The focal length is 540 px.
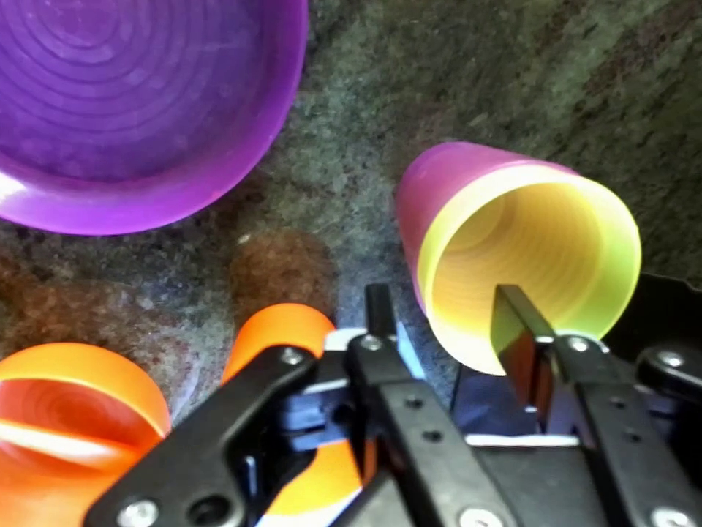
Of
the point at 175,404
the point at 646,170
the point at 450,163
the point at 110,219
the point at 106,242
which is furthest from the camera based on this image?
the point at 175,404

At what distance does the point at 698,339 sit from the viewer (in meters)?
0.294

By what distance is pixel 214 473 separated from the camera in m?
0.086

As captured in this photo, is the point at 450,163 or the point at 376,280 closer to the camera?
the point at 450,163

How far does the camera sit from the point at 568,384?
0.114 m

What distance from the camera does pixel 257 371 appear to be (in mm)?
114

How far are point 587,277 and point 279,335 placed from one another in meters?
0.134

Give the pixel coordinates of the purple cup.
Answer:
[431,183]

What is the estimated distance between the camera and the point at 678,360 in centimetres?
11.9

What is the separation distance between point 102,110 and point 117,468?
20.1cm

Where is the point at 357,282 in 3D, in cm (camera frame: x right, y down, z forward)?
(0.4, 1.1, 29.3)

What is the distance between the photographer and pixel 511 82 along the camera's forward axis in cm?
25.9

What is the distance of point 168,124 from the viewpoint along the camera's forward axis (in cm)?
24.2

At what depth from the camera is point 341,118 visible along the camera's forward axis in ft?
0.837

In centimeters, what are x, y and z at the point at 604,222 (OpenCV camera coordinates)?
(9.1, -1.5, 19.5)

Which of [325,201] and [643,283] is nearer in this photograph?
[325,201]

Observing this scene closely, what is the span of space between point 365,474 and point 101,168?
0.667 ft

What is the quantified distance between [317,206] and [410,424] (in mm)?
191
